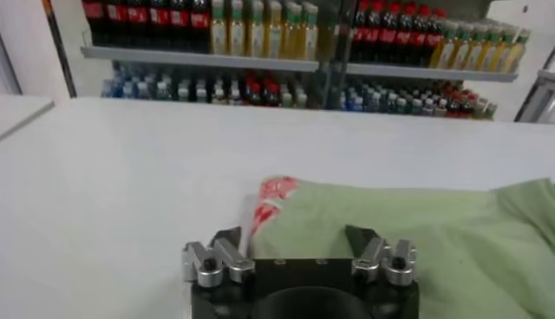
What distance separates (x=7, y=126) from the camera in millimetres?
362

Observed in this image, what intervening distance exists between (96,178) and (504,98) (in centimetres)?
242.1

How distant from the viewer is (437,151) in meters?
0.43

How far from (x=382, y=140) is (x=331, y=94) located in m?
0.76

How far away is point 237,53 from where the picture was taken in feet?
3.66

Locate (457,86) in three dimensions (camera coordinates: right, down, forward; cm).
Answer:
(94.5, -41.0, 149.0)

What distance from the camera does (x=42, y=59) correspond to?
4.914ft

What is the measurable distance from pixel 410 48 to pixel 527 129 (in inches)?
31.26

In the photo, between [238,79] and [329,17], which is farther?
[238,79]

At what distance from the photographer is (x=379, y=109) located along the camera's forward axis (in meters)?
1.34

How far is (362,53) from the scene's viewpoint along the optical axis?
1.20 metres

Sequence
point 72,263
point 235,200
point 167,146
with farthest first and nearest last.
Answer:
point 167,146 > point 235,200 > point 72,263

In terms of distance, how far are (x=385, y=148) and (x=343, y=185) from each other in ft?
0.51

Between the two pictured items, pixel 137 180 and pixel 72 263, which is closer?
pixel 72 263

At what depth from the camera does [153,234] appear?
245mm

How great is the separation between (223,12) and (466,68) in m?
1.09

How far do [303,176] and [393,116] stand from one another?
283mm

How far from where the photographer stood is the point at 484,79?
1308 mm

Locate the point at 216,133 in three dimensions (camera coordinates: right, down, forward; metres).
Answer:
(-0.088, -0.045, 0.412)

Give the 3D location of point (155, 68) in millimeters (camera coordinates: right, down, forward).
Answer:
(-548, -429, 1280)

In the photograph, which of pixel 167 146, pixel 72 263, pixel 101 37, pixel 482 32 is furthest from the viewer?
pixel 482 32

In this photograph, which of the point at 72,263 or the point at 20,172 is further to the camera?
the point at 20,172

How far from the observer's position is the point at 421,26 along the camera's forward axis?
1.18 m
